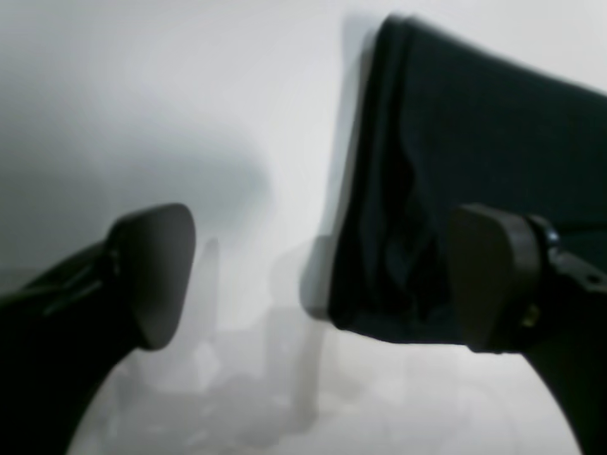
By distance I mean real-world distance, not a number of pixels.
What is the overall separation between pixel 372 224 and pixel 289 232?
42mm

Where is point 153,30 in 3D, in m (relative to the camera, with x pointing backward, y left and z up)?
(-0.152, 0.064, 0.085)

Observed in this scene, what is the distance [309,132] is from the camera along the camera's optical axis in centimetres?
16.8

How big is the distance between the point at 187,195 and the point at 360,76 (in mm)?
101

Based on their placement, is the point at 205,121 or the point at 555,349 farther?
the point at 205,121

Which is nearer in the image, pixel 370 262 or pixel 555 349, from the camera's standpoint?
pixel 555 349

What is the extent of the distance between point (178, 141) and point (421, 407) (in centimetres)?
19.1

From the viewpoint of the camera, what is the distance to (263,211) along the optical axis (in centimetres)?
16.6

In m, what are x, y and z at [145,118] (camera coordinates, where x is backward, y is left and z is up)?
(-0.154, 0.068, 0.047)

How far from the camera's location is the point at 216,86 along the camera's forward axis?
0.16m

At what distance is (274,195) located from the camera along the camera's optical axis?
166 millimetres

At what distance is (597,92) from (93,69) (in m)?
0.26

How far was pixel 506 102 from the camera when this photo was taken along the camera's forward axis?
17.8 centimetres

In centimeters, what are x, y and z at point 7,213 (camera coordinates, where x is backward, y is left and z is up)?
(-14.6, 12.0, 0.5)

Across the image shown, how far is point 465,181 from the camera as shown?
16.3cm

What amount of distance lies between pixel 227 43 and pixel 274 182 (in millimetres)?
65

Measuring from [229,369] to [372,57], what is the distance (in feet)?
0.55

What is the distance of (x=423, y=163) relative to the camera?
16.9 cm

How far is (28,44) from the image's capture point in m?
0.14

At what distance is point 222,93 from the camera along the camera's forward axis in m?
0.16
